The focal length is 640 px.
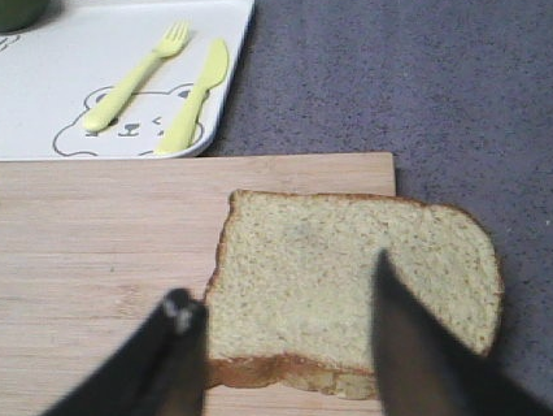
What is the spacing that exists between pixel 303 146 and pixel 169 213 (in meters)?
0.112

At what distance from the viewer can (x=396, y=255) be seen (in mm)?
321

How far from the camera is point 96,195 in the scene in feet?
1.323

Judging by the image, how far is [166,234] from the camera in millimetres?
373

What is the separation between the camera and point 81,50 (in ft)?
1.874

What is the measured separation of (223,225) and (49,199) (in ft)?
0.423

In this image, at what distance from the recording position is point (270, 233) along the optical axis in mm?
343

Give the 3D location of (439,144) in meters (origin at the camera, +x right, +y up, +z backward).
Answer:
(0.109, 0.042, -0.427)

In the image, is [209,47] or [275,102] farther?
[209,47]

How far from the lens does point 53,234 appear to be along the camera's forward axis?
15.05 inches

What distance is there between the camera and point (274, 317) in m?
0.302

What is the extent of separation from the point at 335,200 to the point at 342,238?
28 mm

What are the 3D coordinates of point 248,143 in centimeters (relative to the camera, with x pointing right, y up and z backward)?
(-2.0, 4.6, -45.1)

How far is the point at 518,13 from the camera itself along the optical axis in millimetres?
541

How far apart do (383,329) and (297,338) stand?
0.629 feet

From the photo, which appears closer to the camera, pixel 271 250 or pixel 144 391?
pixel 144 391

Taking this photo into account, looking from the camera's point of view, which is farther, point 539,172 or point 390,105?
point 390,105
